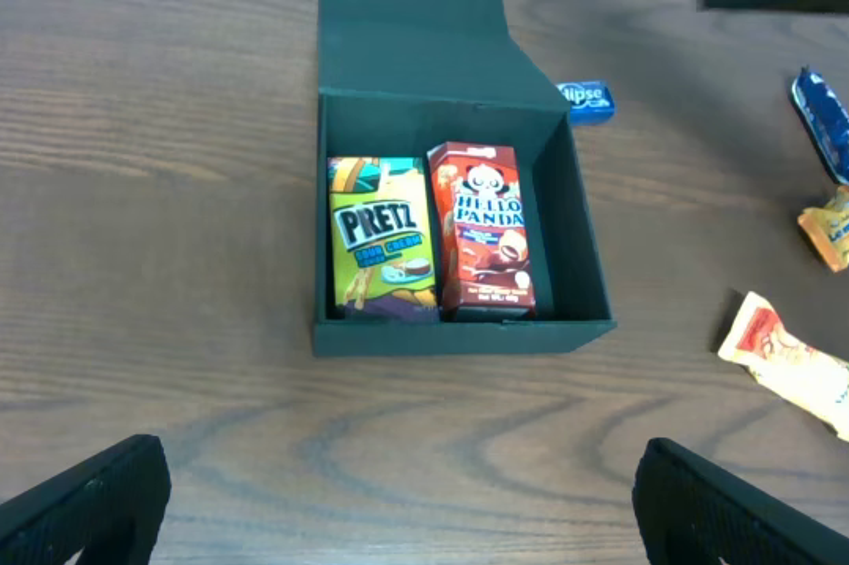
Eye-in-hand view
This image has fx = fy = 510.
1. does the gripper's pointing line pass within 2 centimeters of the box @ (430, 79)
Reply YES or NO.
NO
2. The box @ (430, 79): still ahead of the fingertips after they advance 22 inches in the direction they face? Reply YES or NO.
NO
